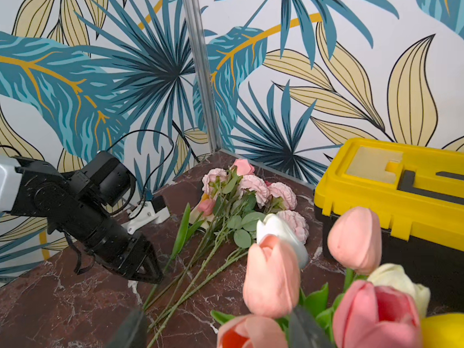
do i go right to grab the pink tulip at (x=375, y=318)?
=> Yep
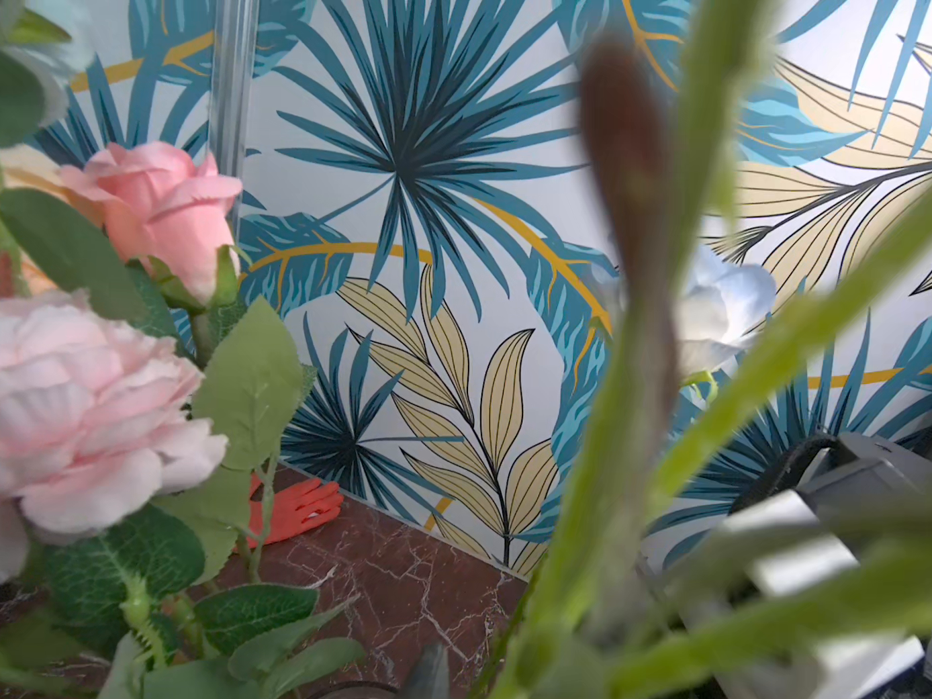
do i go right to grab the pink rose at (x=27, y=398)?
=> Nope
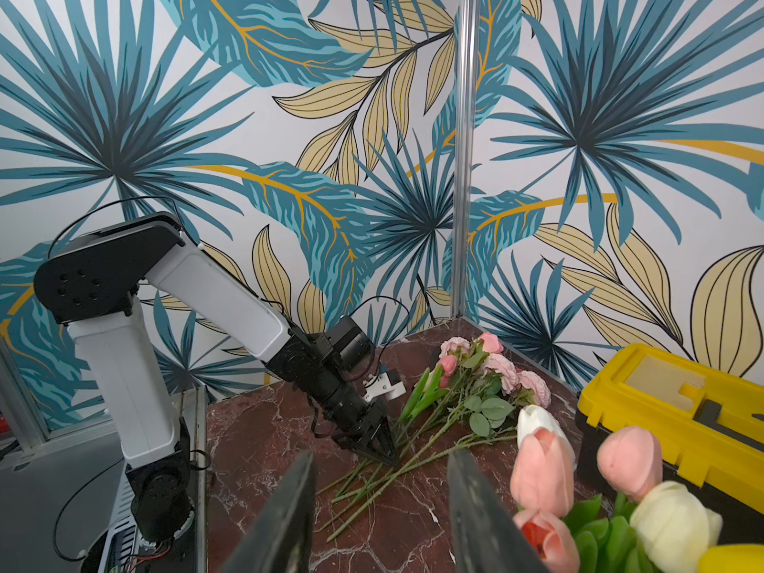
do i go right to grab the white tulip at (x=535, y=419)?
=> Yep
